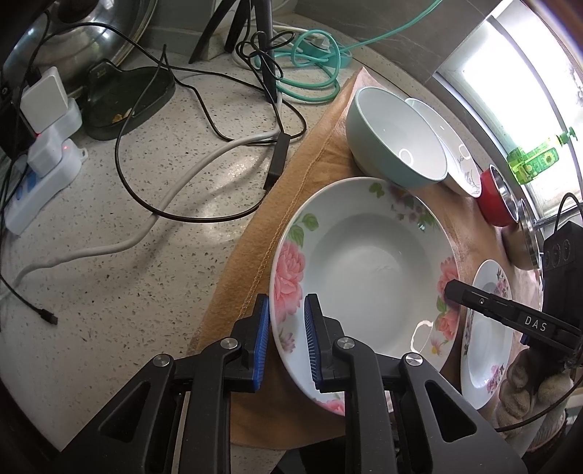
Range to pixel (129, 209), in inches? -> 6.3 inches.
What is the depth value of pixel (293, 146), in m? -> It's about 0.223 metres away.
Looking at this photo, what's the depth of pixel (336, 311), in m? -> Close to 0.153 metres.
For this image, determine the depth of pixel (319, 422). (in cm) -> Approximately 13.2 centimetres.
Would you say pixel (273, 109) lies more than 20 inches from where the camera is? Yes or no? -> No.
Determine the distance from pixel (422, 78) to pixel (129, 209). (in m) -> Approximately 0.594 metres.
